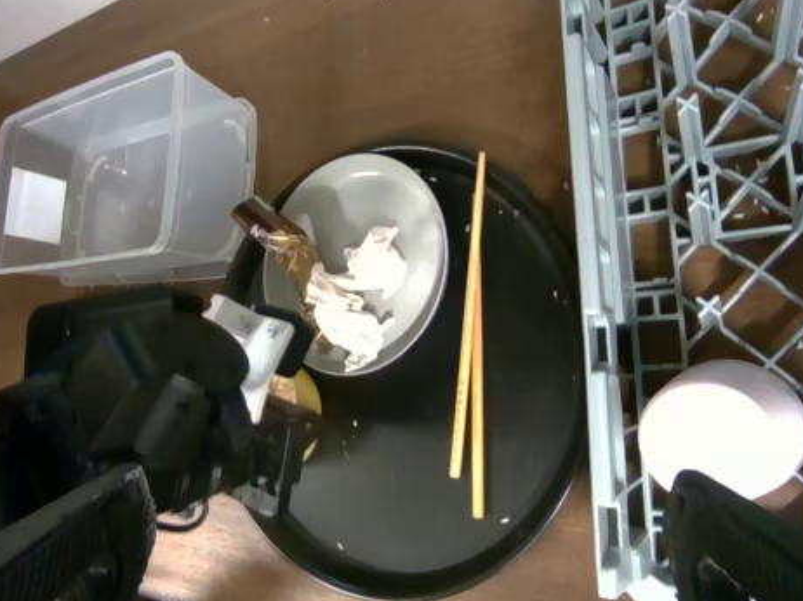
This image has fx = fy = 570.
**How far is the wooden chopstick seen at (480, 178) in front of your fingers, counting only the gripper's forward direction?**
~34 centimeters

**Where is the bowl seen at (364, 193) left-right relative to the gripper fingers, and how far?**
Left by 3 centimeters

**lateral offset of the wooden chopstick seen at (480, 178) from the gripper fingers?**
Right by 6 centimeters

**In the approach direction, what's the distance between the fingertips and the bowl seen at (364, 193)?**
~41 centimeters

